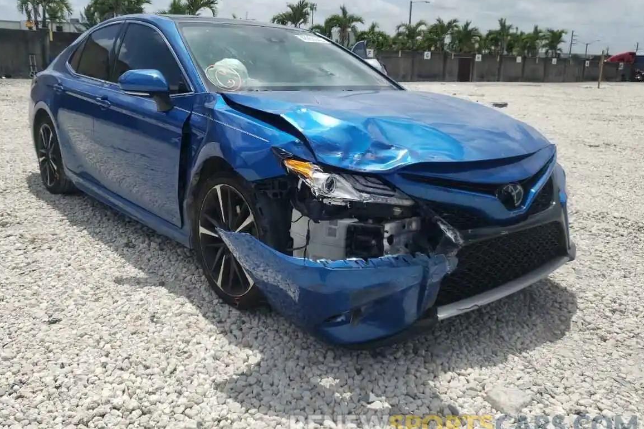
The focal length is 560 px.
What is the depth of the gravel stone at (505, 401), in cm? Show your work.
Edge pixels: (486, 393), (531, 401)
Real span ≈ 19.1 cm
Apparent span = sqrt((531 - 486)^2 + (401 - 393)^2) = 46 px
Depth = focal length * real span / apparent span = 560 * 19.1 / 46 = 232.5 cm
